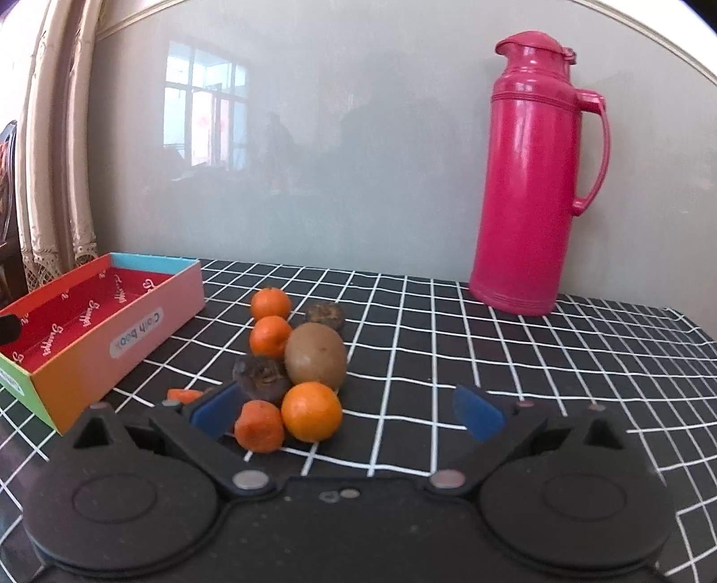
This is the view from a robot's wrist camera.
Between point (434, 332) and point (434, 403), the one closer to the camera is point (434, 403).
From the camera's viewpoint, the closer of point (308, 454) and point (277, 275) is point (308, 454).
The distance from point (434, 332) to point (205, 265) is 38.1 cm.
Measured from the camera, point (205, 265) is 51.3 cm away.
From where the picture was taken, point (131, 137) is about 51.2 cm away.
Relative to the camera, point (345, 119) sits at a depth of 45.5 cm.
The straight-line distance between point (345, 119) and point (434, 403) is 42.1 cm.
